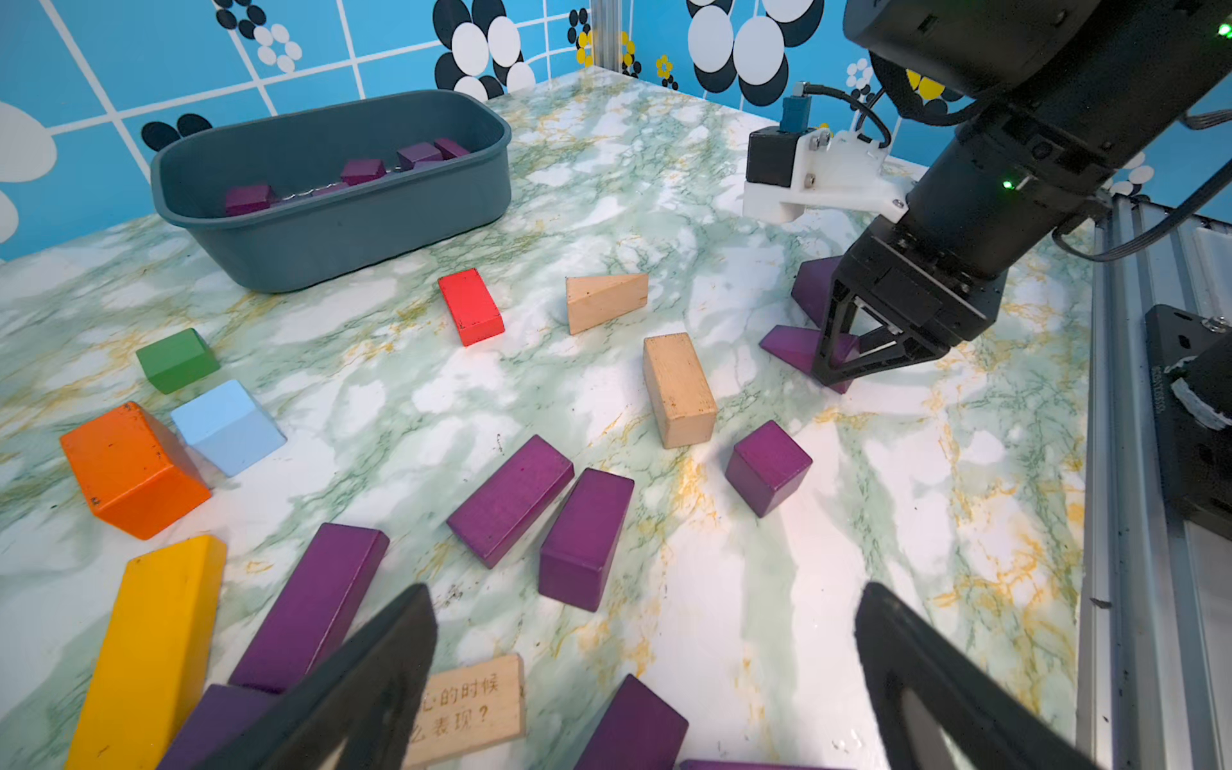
Question: I'm curious how wide the purple block at (507, 504) is. No need to be exact. Tell me briefly.
Answer: Best guess: 3 centimeters.

Question: Can you tell me whether the purple bar at (639, 733) or the orange block at (138, 477) is closer to the camera? Tell me briefly.
Answer: The purple bar is closer to the camera.

